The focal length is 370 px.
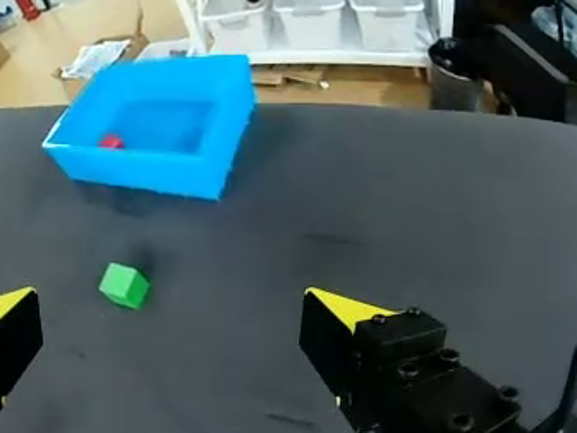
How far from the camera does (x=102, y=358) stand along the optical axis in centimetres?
28.3

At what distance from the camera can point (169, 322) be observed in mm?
302

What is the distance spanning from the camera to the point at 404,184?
0.352m

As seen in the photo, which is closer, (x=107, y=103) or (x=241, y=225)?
(x=241, y=225)

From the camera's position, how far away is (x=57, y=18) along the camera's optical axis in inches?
103.16

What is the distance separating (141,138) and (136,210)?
118mm

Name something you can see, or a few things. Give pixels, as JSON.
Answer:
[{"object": "red cube", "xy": [109, 141]}]

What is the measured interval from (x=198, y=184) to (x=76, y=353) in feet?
0.678

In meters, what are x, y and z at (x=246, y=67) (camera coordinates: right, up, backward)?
(-0.042, 0.166, -0.383)

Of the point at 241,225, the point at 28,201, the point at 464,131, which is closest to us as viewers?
the point at 241,225

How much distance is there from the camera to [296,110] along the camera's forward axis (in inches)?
16.92

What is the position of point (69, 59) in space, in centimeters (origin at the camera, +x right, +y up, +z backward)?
(-149.6, 110.3, -203.4)

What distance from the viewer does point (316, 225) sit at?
34.1 centimetres

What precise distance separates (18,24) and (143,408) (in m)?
4.631

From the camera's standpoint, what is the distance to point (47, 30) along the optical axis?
2.506m

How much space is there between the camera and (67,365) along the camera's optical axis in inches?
11.01

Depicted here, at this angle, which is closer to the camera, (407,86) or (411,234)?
(411,234)

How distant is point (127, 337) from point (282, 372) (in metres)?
0.142
